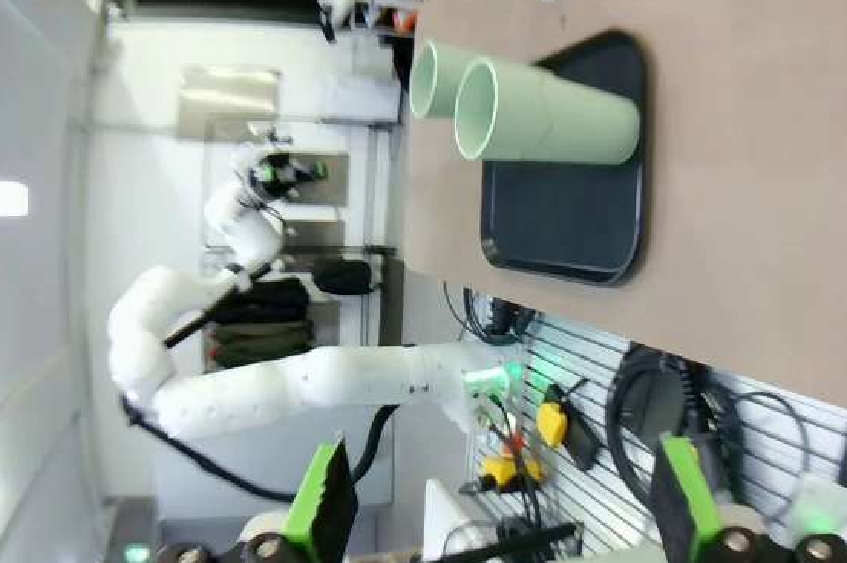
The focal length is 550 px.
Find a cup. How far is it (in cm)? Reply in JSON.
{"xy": [518, 113], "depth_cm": 42.7}
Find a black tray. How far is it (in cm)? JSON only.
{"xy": [558, 221], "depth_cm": 63.0}
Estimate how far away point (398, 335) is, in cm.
429.8
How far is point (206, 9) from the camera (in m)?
3.609
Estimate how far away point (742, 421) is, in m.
0.555
